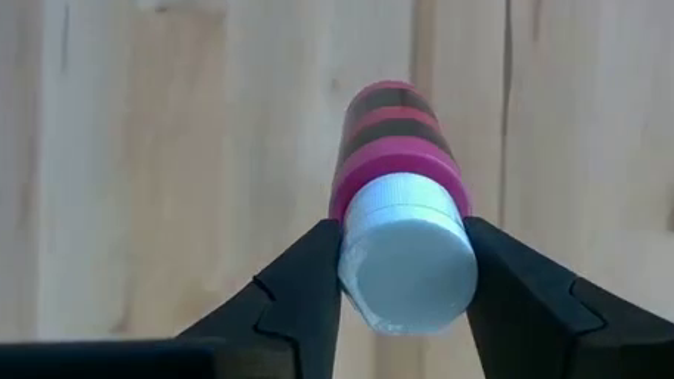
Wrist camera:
Prompt: In the actual world, pixel column 105, row 53 is how far from pixel column 190, row 272? Round it.
Response: approximately 11 centimeters

Prompt: How far from the camera would you say pixel column 201, row 123 is? Round it.
Response: approximately 23 centimeters

Prompt: So how far is pixel column 201, row 123 from pixel column 440, row 103? Round it.
Response: approximately 11 centimeters

Prompt: Pixel column 98, row 140 — depth? Round it.
Response: approximately 24 centimeters

Prompt: how far is pixel column 174, row 151 from pixel column 269, row 126 in real life
Round it.
Response: approximately 5 centimeters

Prompt: In this image, is pixel column 440, row 103 over 14 centimeters away from the camera? (yes/no)
Response: yes

Prompt: Tell me if pixel column 190, row 272 is beyond 50 centimeters from the camera. (yes/no)
Response: no

